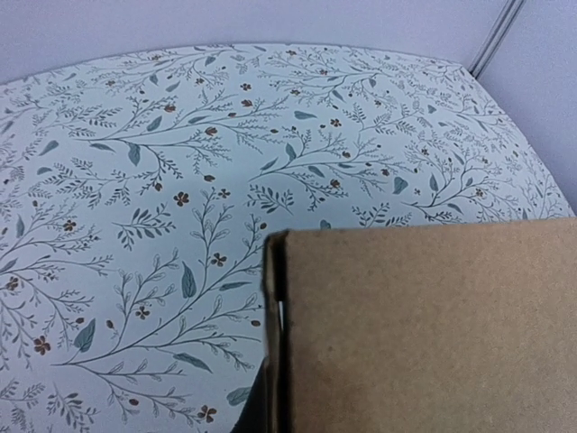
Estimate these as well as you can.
### Check the photo: how much farther is the point at [334, 151] than the point at [169, 298] (cm)? Just the number.
13.1

### The point at [542, 156] closer than 35 centimeters to the lens? (Y/N)
N

### When you look at this picture and think about how far things are from the camera, which would you say is nearer, the point at [252, 336] or the point at [193, 186]?
point at [252, 336]

### Along the viewing direction, how far away is the point at [462, 63] (cm)? Just the number.
67.0

### Quick check: how far is the point at [334, 151] from the point at [542, 156] (cm)? Just the number.
57.3

### Given 10 centimeters, is the point at [216, 334] nearer the camera than that? (Y/N)
N

